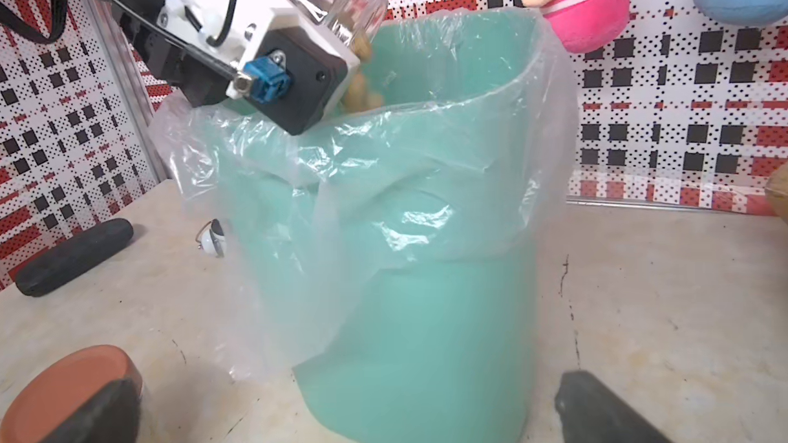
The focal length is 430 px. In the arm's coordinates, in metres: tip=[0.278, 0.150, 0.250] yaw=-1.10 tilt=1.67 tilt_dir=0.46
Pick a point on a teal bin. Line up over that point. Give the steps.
Teal bin: at (425, 356)
Where the gripper would land: below the image
Error right in the image: about 0.024 m
Error up in the image: about 0.129 m
Image right, in the arm's axes = (cos(yaw), sin(yaw)) = (cos(-1.10), sin(-1.10)) = (0.454, -0.891)
Image up, in the arm's axes = (-sin(yaw), cos(yaw)) = (0.891, 0.454)
Move = error right * image right + error up * image up = 0.024 * (0.454, -0.891) + 0.129 * (0.891, 0.454) = (0.126, 0.037) m
Target = tip + move = (0.278, 0.150) + (0.126, 0.037) = (0.404, 0.187) m
Length of the move = sqrt(0.126^2 + 0.037^2) = 0.131 m
Lined up before moving (within 0.02 m)? 0.131 >= 0.02, so no
